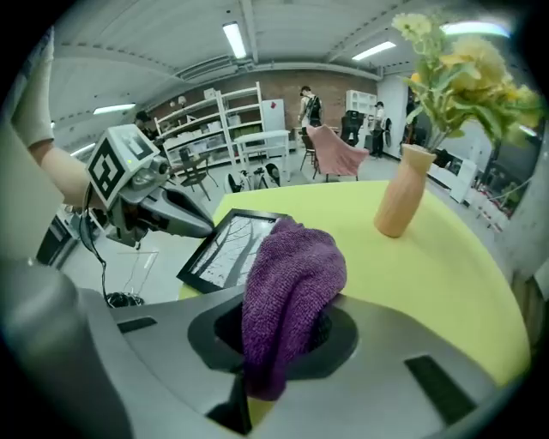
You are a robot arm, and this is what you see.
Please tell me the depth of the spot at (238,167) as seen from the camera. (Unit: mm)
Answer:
Roughly 3168mm from the viewpoint.
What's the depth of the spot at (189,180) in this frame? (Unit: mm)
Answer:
About 1926mm.
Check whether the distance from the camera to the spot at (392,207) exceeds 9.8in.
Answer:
No
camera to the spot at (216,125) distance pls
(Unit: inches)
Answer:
Somewhere near 107.4in.
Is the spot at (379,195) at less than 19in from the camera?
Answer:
Yes
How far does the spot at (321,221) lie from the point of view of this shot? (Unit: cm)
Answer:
Somewhere near 22.7cm.
